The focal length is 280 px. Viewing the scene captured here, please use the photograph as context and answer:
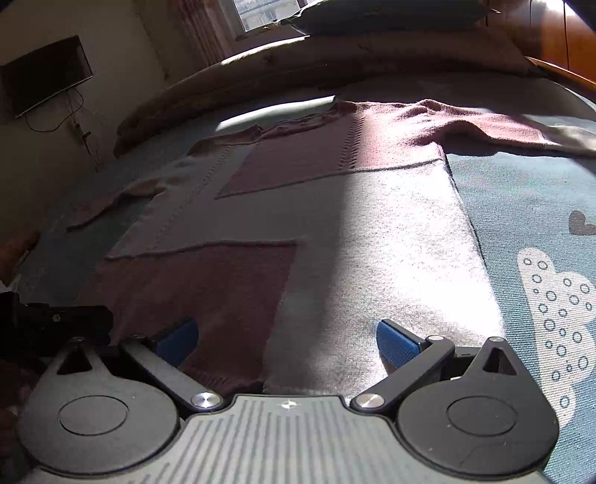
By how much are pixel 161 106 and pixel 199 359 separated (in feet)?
4.31

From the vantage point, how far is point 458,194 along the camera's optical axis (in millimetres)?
213

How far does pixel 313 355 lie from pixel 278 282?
0.226 ft

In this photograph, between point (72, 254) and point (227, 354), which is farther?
point (72, 254)

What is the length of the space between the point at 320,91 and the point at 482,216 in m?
0.68

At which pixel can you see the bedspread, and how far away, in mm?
(522,208), 181 mm

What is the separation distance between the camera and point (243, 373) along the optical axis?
0.16 m

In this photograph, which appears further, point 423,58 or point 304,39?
point 304,39

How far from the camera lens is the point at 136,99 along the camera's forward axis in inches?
70.20

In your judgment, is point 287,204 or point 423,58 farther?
point 423,58

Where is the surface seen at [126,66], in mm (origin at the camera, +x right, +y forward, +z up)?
(-1379, 1622, 1605)

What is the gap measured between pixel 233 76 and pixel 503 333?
1.13 meters

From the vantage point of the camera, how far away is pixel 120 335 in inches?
8.60

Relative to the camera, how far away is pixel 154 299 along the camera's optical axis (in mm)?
239

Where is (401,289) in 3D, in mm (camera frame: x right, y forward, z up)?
(72, 170, -21)

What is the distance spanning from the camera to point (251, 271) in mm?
227

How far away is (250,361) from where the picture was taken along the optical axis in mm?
167

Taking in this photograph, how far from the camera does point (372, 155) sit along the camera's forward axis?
30.5 cm
